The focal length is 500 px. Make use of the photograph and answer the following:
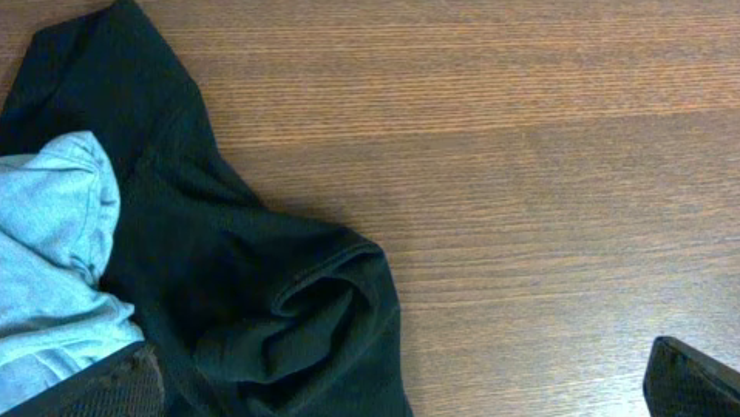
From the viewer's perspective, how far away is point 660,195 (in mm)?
297

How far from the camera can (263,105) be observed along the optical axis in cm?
29.6

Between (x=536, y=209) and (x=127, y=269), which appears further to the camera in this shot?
(x=536, y=209)

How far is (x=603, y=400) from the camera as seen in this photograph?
11.65 inches

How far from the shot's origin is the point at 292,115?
0.973ft

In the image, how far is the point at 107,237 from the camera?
26.8 cm

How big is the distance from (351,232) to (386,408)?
9.7cm

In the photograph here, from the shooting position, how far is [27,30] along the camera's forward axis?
0.30 meters

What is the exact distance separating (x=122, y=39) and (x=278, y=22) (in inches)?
3.33

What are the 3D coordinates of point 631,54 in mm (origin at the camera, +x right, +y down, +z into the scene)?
(163, -96, 297)

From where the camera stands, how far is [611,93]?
0.974ft

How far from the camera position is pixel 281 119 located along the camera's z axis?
29.6cm

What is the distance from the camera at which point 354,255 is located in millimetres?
269

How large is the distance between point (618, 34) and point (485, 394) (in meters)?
0.23

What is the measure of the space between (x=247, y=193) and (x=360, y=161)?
0.219 ft

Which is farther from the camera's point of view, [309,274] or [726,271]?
[726,271]

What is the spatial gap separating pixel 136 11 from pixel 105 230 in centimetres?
12.1

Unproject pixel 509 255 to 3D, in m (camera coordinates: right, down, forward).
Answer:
(0.083, 0.028, 0.296)

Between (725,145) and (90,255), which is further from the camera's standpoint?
(725,145)

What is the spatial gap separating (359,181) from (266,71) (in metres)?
0.08

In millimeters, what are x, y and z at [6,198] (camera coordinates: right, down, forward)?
(-171, -5, 249)
